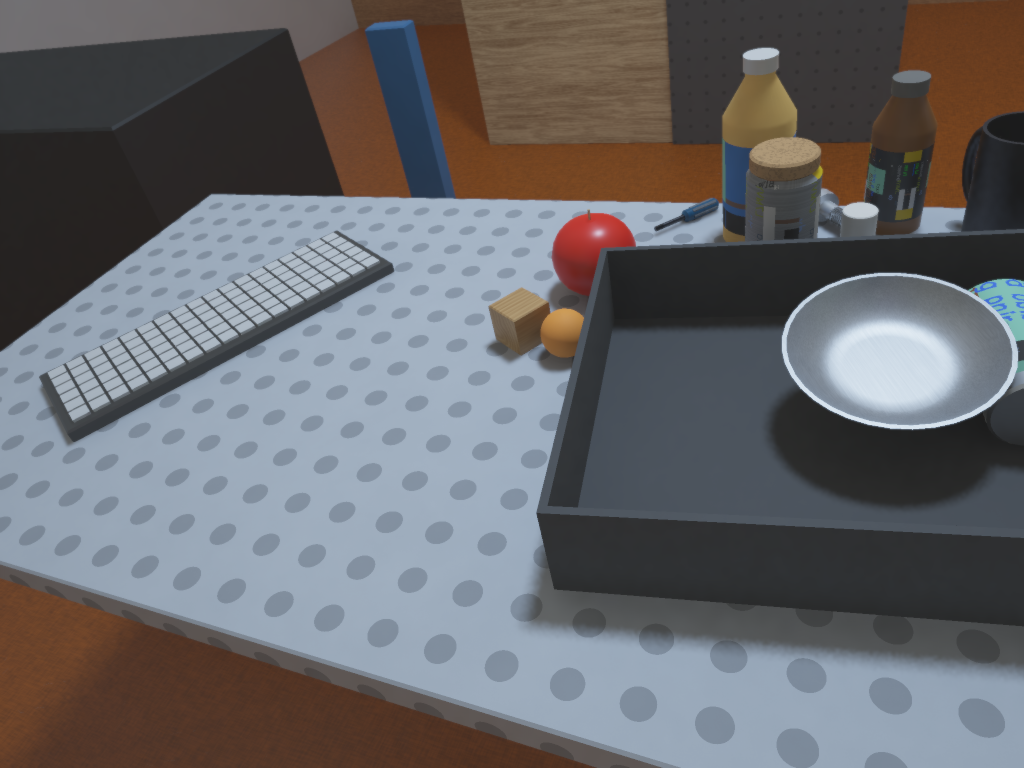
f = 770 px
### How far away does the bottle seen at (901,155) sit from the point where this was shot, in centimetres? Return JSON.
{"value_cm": 69.1}

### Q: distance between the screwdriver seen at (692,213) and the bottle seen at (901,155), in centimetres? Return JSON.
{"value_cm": 20.5}

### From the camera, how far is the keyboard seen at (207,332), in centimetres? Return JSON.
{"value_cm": 79.5}

